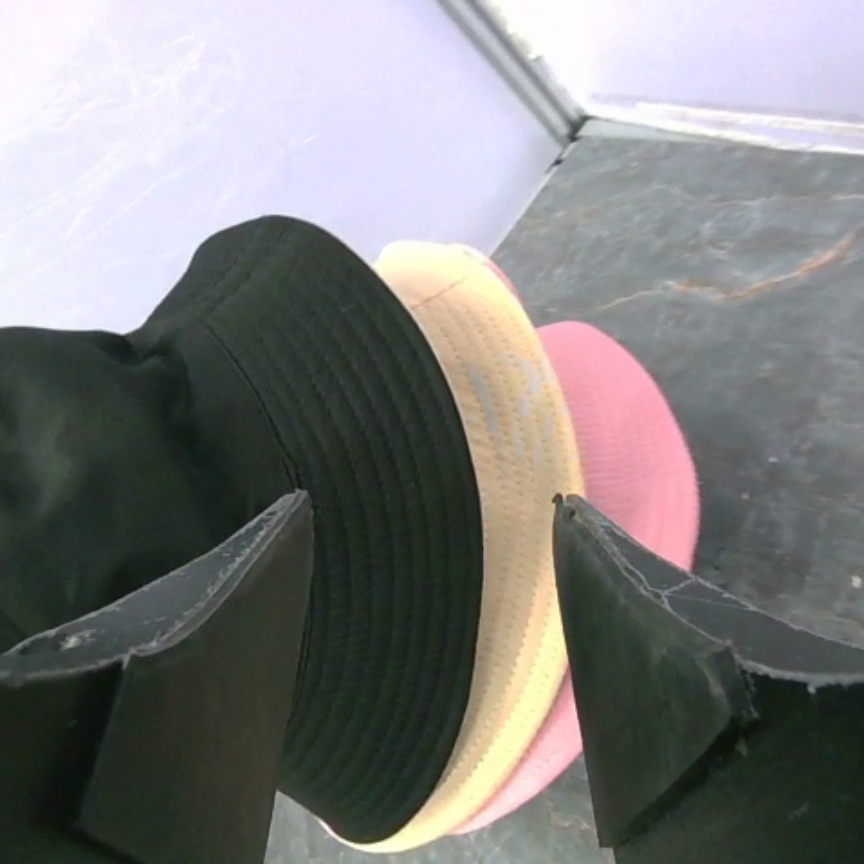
| side offset the pink brim | 8.1 cm to the right |
| gripper tip distance to the black hat @ <82, 462> | 10.8 cm |
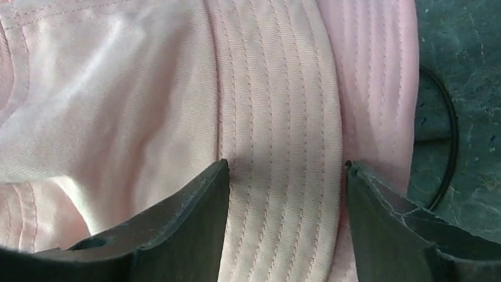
| side offset the pink bucket hat @ <128, 71> | 5.8 cm to the left |
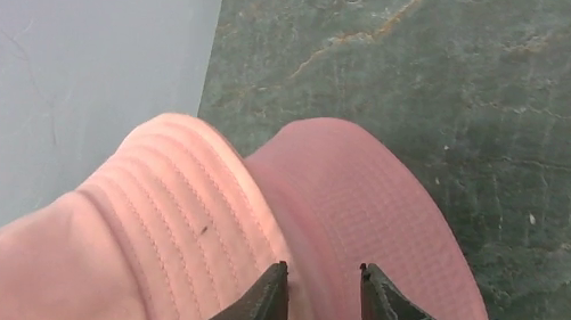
| side offset the pink bucket hat | 6.9 cm to the left |
